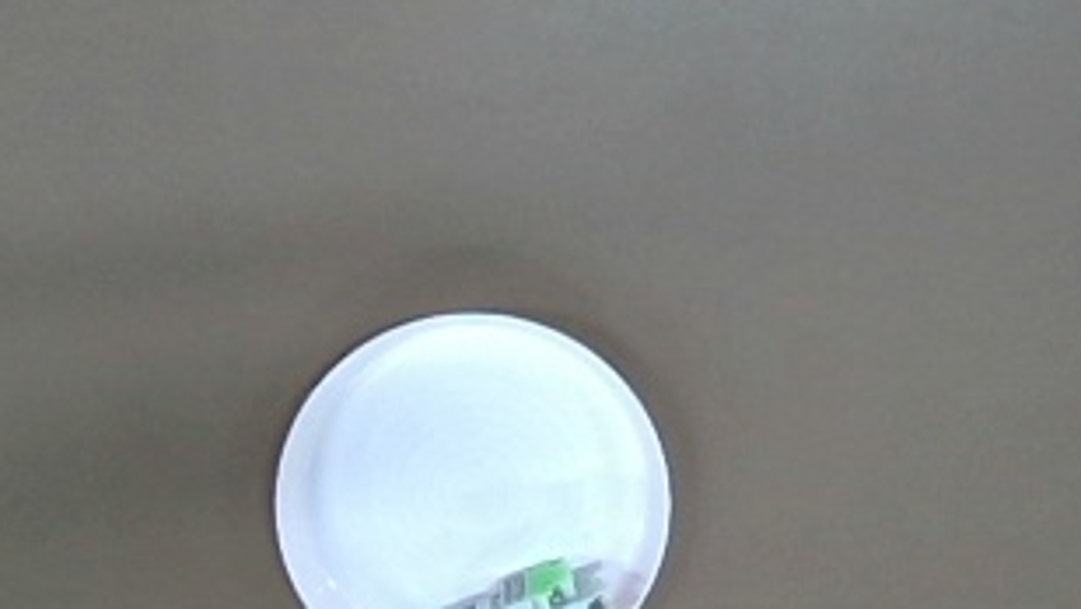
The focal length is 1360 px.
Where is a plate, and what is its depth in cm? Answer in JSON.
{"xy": [470, 446], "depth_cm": 64.2}
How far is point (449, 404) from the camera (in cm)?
64.0
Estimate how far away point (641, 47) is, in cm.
62.9
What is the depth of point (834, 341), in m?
0.644
